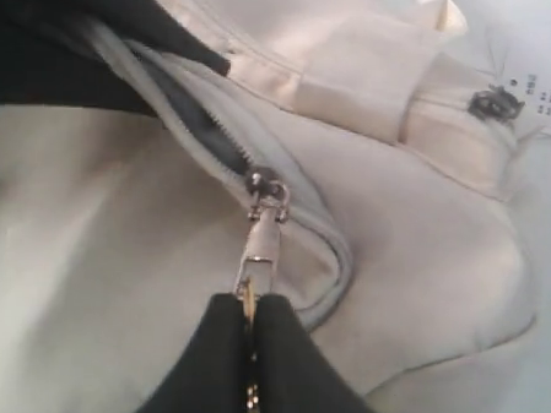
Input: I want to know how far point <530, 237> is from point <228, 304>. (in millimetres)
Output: I'd say 274 millimetres.
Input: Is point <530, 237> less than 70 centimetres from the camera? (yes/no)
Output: Yes.
